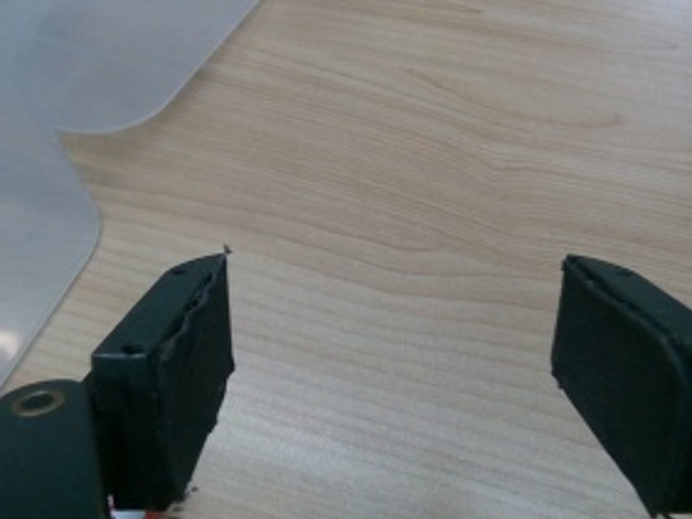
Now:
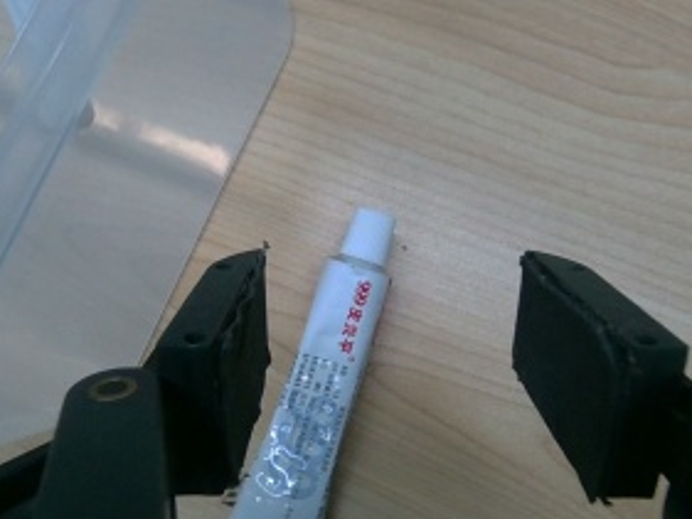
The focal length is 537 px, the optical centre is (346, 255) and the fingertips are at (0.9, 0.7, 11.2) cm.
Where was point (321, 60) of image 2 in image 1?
[124, 259]
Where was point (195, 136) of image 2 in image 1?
out of view
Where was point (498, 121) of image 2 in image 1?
[293, 306]
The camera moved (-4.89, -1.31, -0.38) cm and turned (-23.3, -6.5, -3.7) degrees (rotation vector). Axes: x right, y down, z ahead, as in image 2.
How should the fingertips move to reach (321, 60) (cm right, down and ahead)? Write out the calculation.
Same point in image 1: (124, 259)
Lens distortion: small
Corrected for the turn = (124, 259) rotated by (23.3, 6.5, 3.7) degrees = (185, 19)
Parallax in x = 185 - 321 = -136 px
Pixels from centre = 185 - 346 = -161 px
Depth = (focal length · move right - pixels from centre · move ahead) / parallax = (537 · (-4.89) - (-161) · (-0.38)) / (-136) = (-2625.93 - 61.18) / (-136) = -2687.11 / (-136) = 19.8 cm
Right of the camera = (x - centre x) · depth / focal length = (321 - 346) · 19.8 / 537 = -0.9 cm
Down from the camera = (y - centre y) · depth / focal length = (60 - 255) · 19.8 / 537 = -7.2 cm
Offset = (right, down, depth) - fingertips = (-0.9, -7.2, 19.8) - (0.9, 0.7, 11.2) = (-1.8, -7.9, 8.6) cm
Between the fingers? no
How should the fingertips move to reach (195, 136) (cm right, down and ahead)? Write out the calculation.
Same point in image 1: out of view, so can't triangulate
Depth by eye ≈ 19.0 cm
Right of the camera = (x - centre x) · depth / focal length = (195 - 346) · 19.0 / 537 = -5.3 cm
Down from the camera = (y - centre y) · depth / focal length = (136 - 255) · 19.0 / 537 = -4.2 cm
Offset = (right, down, depth) - fingertips = (-5.3, -4.2, 19.0) - (0.9, 0.7, 11.2) = (-6.2, -4.9, 7.8) cm
Between the fingers? no
